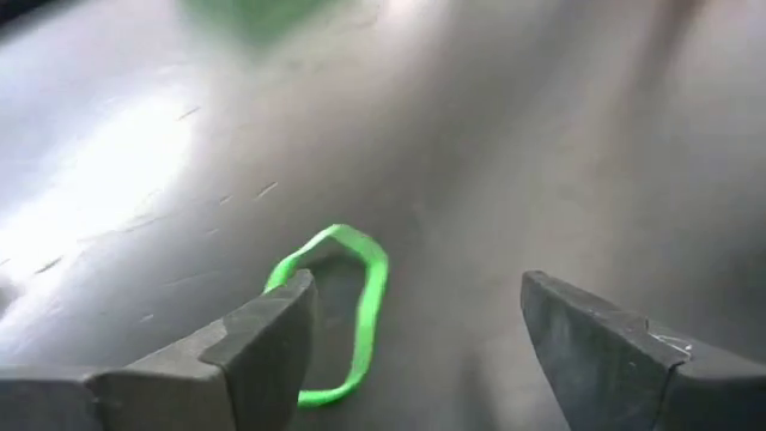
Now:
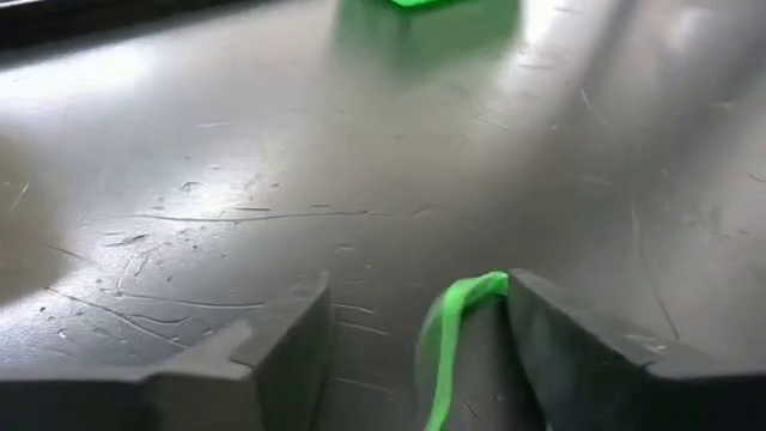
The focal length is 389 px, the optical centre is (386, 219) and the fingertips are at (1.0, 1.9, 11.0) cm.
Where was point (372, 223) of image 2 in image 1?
[231, 206]
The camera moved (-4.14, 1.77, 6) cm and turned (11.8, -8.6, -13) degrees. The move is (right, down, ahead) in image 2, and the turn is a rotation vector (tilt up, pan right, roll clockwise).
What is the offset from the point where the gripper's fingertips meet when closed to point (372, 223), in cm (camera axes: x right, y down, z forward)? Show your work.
Match in image 1: (231, 206)
Lens distortion: small
With the camera's turn undone = (231, 206) rotated by (-11.8, 8.6, 13) degrees = (292, 258)
Shift in x = 292 − 372 = -80 px
Pixels from centre = 292 − 386 = -94 px
Depth = (focal length × move right − pixels from centre × move ahead) ÷ shift = (389 × (-4.14) − (-94) × 6) ÷ (-80) = (-1610.46 − (-564)) ÷ (-80) = -1046.46 ÷ (-80) = 13.1 cm
Right of the camera = (x − centre x) × depth ÷ focal length = (372 − 386) × 13.1 ÷ 389 = -0.5 cm
Down from the camera = (y − centre y) × depth ÷ focal length = (223 − 219) × 13.1 ÷ 389 = 0.1 cm
From the fingertips = (right, down, depth) − fingertips = (-0.5, 0.1, 13.1) − (1.0, 1.9, 11.0) = (-1.5, -1.8, 2.1) cm
Is that point where the fingertips would close? no
